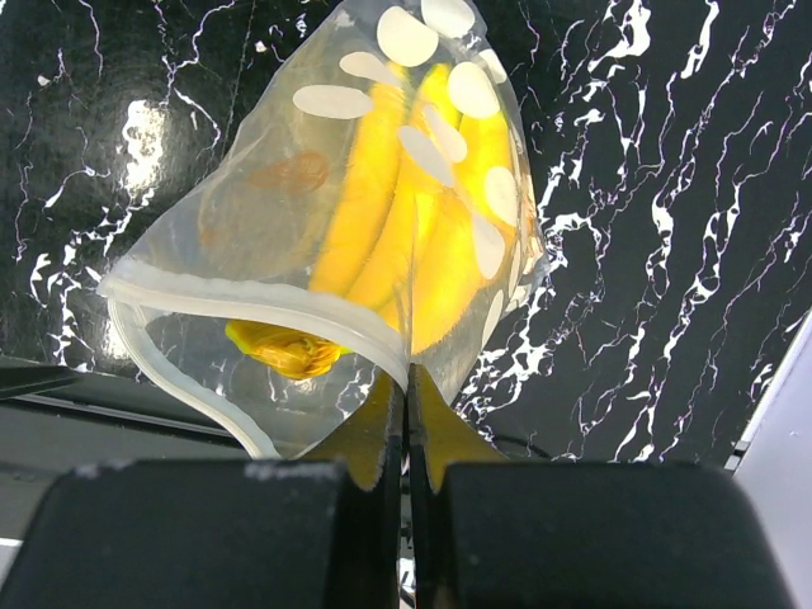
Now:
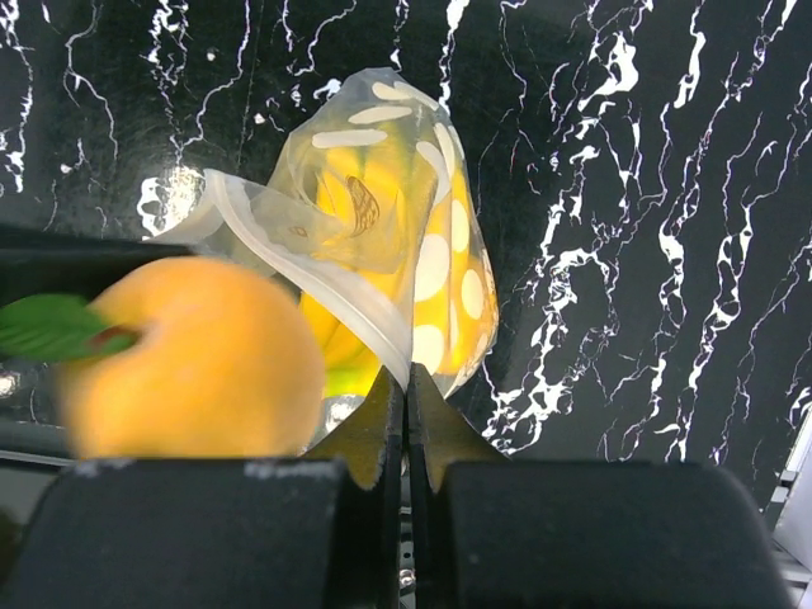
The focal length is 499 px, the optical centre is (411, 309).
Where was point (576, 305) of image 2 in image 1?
[566, 269]
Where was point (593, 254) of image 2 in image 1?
[587, 219]
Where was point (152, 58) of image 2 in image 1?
out of view
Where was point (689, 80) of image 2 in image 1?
[698, 51]
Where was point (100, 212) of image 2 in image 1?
[81, 133]
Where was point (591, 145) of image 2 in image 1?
[597, 108]
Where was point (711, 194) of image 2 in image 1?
[705, 169]
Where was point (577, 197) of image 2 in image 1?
[578, 160]
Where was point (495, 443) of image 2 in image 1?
[476, 402]
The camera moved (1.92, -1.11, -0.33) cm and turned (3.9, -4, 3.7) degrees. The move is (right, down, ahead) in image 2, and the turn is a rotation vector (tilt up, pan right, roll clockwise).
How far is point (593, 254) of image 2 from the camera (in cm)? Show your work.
In image 1: (587, 219)
Lens distortion: small
Without the rotation = (587, 219) rotated by (-3.9, 4, -3.7) degrees = (620, 239)
Parallax in x = 620 - 593 = 27 px
Pixels from centre = 620 - 411 = 209 px
Depth = (focal length * move right - pixels from centre * move ahead) / parallax = (499 * 1.92 - 209 * (-0.33)) / 27 = (958.08 - (-68.97)) / 27 = 1027.05 / 27 = 38.0 cm
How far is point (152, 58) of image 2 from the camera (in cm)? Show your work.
In image 1: out of view, so can't triangulate
Estimated depth ≈ 32.4 cm
